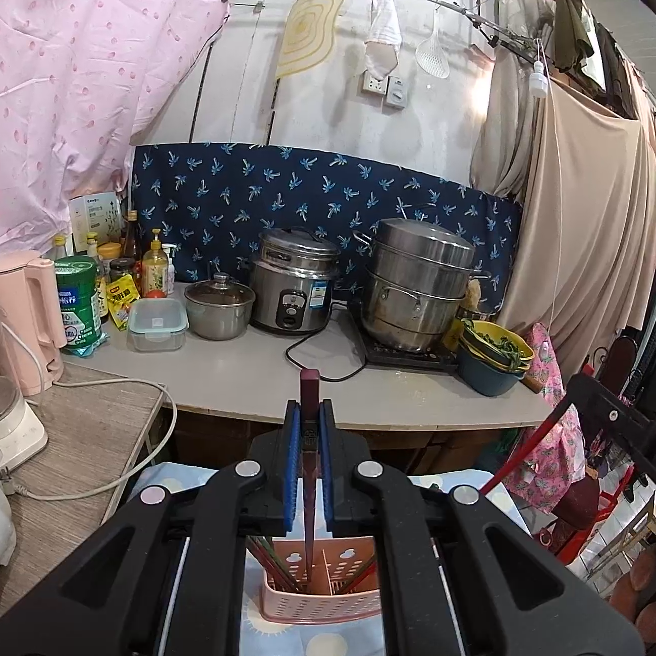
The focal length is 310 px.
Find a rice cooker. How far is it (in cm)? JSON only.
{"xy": [295, 269], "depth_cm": 77.5}
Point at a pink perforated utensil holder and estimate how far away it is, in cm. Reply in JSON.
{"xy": [337, 556], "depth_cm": 27.2}
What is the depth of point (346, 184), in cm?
93.3
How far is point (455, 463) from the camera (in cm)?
87.6
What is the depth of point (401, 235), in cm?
70.6
